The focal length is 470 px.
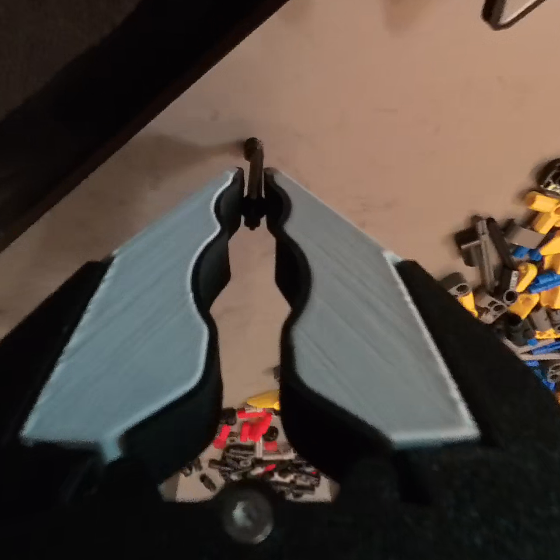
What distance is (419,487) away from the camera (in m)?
0.07

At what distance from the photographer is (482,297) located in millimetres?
224

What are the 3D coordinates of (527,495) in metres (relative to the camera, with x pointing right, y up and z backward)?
(0.030, -0.025, -0.064)

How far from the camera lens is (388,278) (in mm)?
94

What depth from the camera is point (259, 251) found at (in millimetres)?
206

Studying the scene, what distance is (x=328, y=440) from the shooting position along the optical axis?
2.96 inches

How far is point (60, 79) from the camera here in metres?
0.18

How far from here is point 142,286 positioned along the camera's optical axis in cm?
8.9

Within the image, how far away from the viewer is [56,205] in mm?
184

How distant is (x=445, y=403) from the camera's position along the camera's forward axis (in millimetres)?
73
